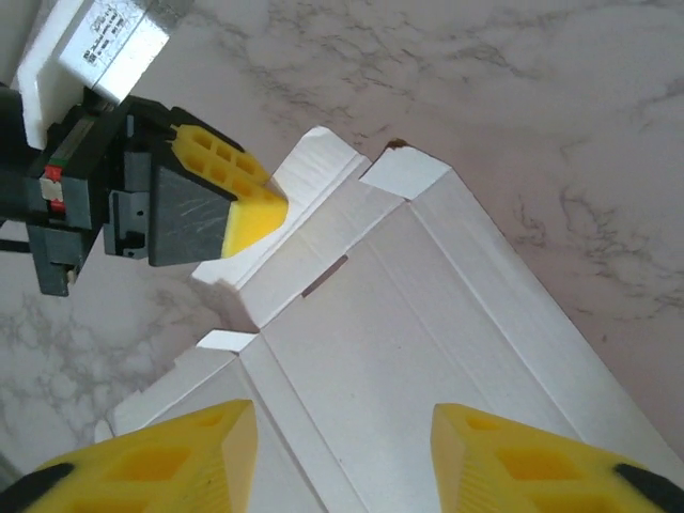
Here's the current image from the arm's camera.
(1) Please determine how far apart the spot at (401, 316) and the spot at (278, 152) are.
(1) 63 cm
(2) 42 cm
(3) 29 cm
(4) 19 cm
Solution: (4)
(2) How far does the spot at (632, 219) sit from the spot at (265, 103)?
(1) 15 cm
(2) 8 cm
(3) 28 cm
Solution: (3)
(3) How far into the scene is the spot at (278, 152), counting from the camera?
(1) 35 cm
(2) 21 cm
(3) 13 cm
Solution: (1)
(4) Can you tell how far the spot at (593, 208) is from the camera?
(1) 67 cm
(2) 14 cm
(3) 24 cm
(4) 40 cm
Solution: (3)
